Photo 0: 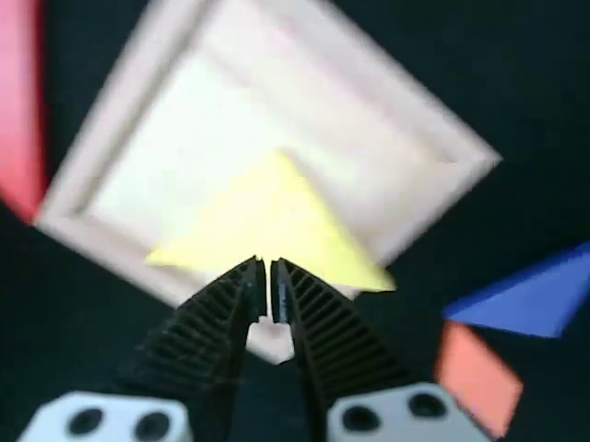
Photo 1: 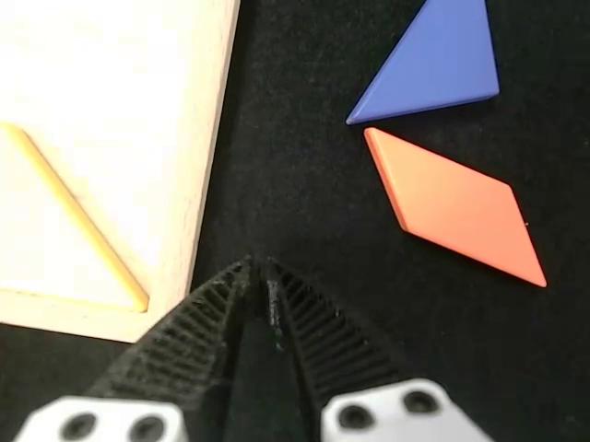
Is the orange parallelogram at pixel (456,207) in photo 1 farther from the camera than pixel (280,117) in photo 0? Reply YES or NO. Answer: NO
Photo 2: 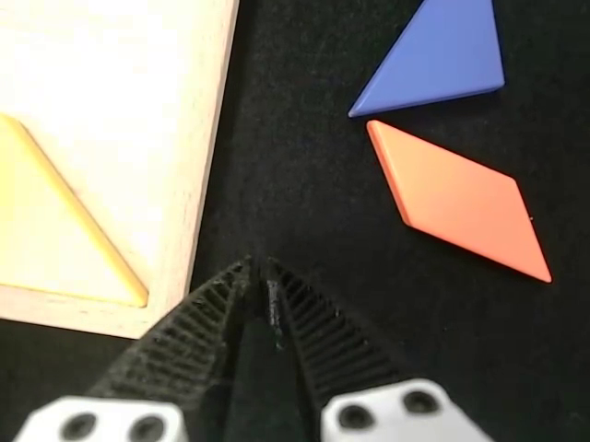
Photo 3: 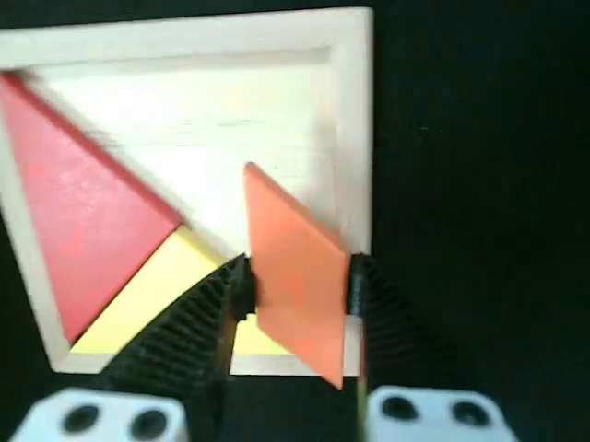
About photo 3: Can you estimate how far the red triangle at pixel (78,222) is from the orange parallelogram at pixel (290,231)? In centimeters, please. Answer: 7.6
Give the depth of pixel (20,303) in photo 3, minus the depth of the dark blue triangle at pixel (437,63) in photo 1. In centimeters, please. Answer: 2.8
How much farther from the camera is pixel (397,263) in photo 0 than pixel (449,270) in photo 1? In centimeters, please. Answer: 3.5
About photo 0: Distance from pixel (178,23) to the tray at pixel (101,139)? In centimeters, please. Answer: 5.3
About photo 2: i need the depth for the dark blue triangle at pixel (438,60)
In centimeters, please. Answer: 12.9
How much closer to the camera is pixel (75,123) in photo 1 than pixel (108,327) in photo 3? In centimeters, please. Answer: 2.4
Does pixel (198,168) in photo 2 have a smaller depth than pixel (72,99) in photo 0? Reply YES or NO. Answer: YES
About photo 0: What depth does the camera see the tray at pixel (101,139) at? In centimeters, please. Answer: 16.0
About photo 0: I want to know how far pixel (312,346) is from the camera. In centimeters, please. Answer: 9.2
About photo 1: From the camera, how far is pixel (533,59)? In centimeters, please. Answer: 14.2
